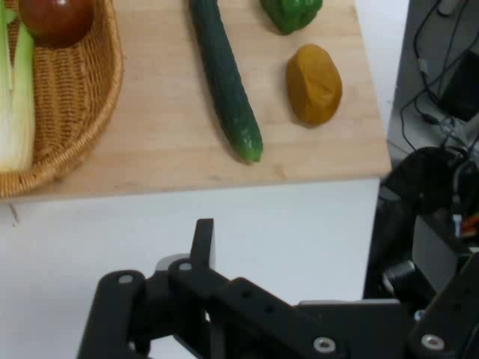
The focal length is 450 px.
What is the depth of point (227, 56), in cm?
52.4
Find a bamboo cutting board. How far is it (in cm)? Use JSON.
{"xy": [163, 142], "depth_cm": 51.8}
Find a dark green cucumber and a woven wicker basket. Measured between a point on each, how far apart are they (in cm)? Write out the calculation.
Dark green cucumber: pixel (233, 108), depth ~ 50.4 cm
Woven wicker basket: pixel (77, 78), depth ~ 52.6 cm
Difference across the image ~ 18.4 cm
Depth difference = 52.6 - 50.4 = 2.2 cm
Distance = sqrt(difference across the image**2 + depth difference**2) = sqrt(18.4**2 + 2.2**2) = 18.5 cm
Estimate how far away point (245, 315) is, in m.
0.11
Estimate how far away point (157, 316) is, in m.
0.13
